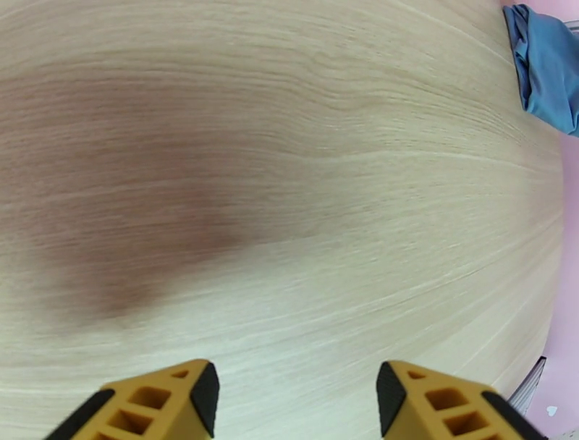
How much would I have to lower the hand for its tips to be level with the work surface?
The drop is 49 mm.

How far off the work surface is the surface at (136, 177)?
It's 0 mm up.

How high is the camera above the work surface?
The camera is at 125 mm.

